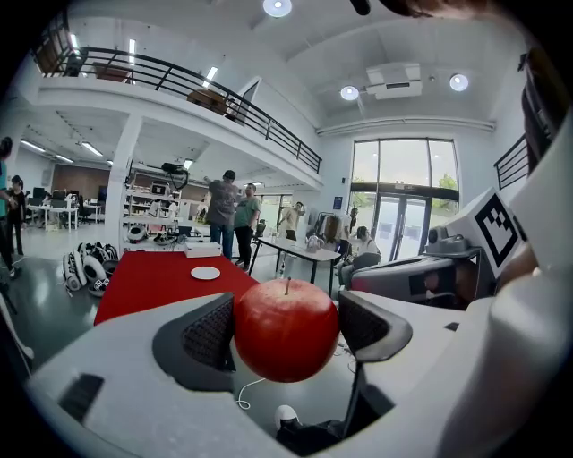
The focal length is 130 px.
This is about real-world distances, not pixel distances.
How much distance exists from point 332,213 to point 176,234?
4426 mm

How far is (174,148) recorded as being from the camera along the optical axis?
2719mm

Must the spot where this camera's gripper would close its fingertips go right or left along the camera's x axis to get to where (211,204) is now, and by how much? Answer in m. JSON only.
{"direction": "left", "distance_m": 1.151}

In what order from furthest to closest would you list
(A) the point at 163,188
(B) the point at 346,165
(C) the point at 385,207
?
(B) the point at 346,165, (C) the point at 385,207, (A) the point at 163,188

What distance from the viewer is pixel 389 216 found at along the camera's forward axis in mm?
3707

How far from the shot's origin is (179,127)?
5.161 feet

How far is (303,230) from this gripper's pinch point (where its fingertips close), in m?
4.701

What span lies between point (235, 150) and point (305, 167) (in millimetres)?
2196

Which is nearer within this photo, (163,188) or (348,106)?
(163,188)

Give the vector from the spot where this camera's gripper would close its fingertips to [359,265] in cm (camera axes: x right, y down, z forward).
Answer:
(104.3, 50.2, 169.9)

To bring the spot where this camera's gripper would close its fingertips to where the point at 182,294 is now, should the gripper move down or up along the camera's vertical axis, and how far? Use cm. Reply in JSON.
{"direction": "down", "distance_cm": 22.4}

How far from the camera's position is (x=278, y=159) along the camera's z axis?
3.197 meters

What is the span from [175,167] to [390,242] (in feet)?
18.310

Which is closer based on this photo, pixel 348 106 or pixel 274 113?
pixel 274 113

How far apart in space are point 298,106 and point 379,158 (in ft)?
10.807

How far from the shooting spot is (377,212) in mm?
3909

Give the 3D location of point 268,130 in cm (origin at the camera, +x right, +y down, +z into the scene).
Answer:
(-49.7, -247.7, 298.1)

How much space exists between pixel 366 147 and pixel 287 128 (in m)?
2.993

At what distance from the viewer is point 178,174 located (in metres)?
1.803

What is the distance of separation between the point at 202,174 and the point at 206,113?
3536mm

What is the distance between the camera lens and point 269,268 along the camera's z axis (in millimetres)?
2788

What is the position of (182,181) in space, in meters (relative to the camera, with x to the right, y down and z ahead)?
(-1.939, -0.854, 2.046)

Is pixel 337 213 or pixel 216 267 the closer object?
pixel 216 267

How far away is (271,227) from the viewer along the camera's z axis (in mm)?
6543

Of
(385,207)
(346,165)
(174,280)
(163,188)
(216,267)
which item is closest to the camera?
(174,280)

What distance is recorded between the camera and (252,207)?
8.111ft

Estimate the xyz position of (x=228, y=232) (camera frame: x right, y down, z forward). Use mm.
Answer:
(-915, 73, 1998)
